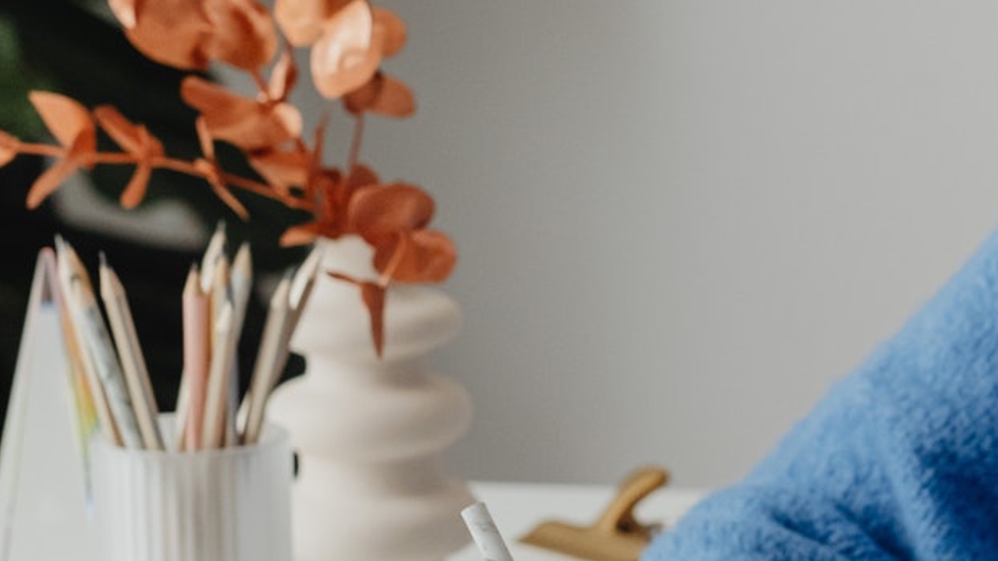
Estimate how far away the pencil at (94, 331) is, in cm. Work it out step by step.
Edges: (59, 239), (131, 449)
Actual size across the line of sight ≈ 9.7 cm
Size in pixels = √((131 - 59)² + (449 - 239)²) = 222 px
Focal length ≈ 2910 px
Depth = focal length × actual size / size in pixels = 2910 × 9.7 / 222 = 127.1 cm
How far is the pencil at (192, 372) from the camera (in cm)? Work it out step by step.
Edges: (199, 272), (188, 450)
Actual size across the line of sight ≈ 7.8 cm
Size in pixels = √((199 - 188)² + (450 - 272)²) = 178 px
Depth = focal length × actual size / size in pixels = 2910 × 7.8 / 178 = 127.5 cm
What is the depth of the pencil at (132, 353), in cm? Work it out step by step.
Edges: (103, 256), (158, 451)
Actual size across the line of sight ≈ 8.9 cm
Size in pixels = √((158 - 103)² + (451 - 256)²) = 203 px
Depth = focal length × actual size / size in pixels = 2910 × 8.9 / 203 = 127.6 cm
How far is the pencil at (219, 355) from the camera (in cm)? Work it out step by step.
Edges: (239, 259), (214, 449)
Actual size across the line of sight ≈ 8.4 cm
Size in pixels = √((239 - 214)² + (449 - 259)²) = 192 px
Depth = focal length × actual size / size in pixels = 2910 × 8.4 / 192 = 127.3 cm
